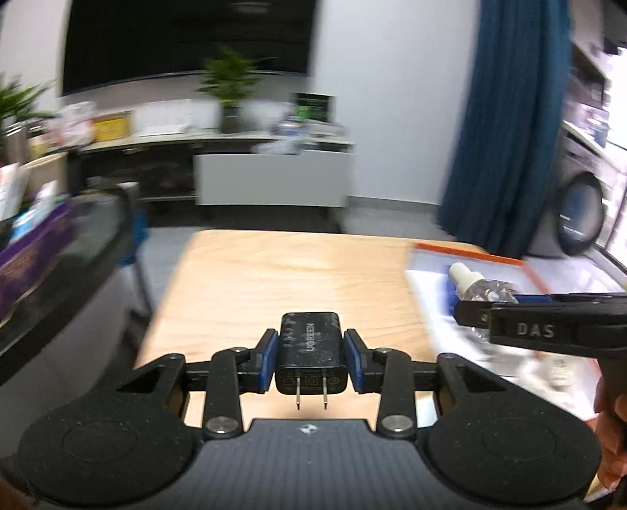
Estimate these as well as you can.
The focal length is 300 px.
- depth of the wooden table located at (272,275)
A rough figure will do.
- The camera is 421 mm from the wooden table located at (272,275).
- Can you tell how far the spot at (497,252) is from the camera? A rough figure will do.
- It's 1262 mm away.
- Tell me the distance from the viewpoint to the spot at (230,207). A rough figure will do.
- Roughly 1550 mm.
- The spot at (106,109) vs the charger located at (311,353): how much deeper into the scene is the first? A rough figure will do.
- 1034 mm.
- In the actual world, the wooden table located at (272,275) is how far from the charger located at (311,353)? A rough figure will do.
- About 293 mm, straight-line.
